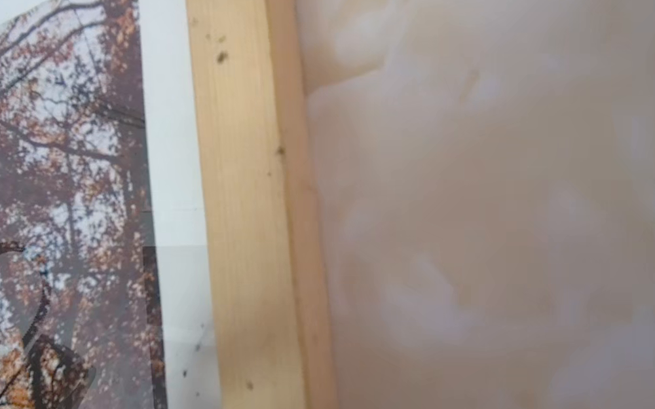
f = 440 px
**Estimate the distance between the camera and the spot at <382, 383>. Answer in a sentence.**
Along the camera's viewing axis, the spot at <382, 383> is 10.0 cm out.

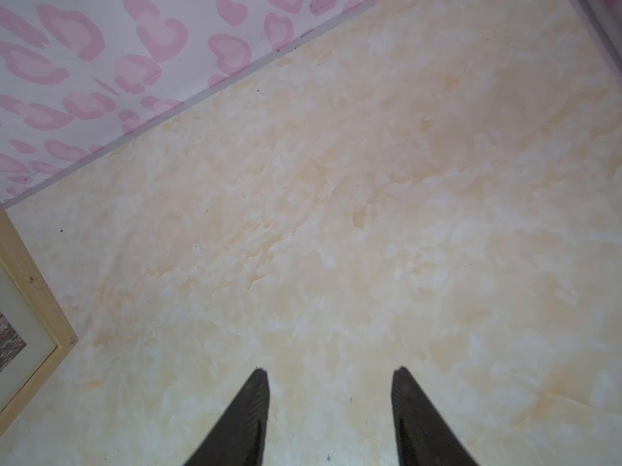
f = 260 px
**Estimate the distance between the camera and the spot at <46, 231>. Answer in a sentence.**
Along the camera's viewing axis, the spot at <46, 231> is 51.6 cm out.

